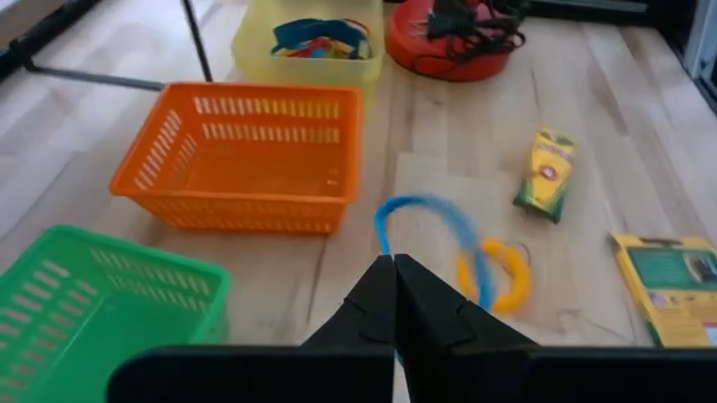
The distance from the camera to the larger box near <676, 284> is 24.6 cm.
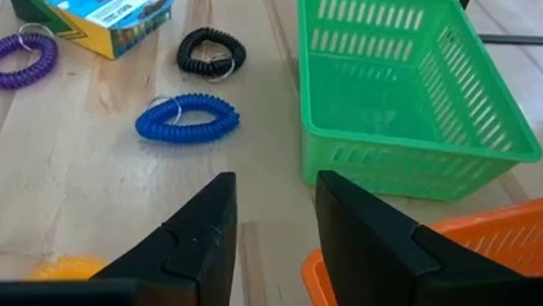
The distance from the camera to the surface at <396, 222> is 7.8 cm.
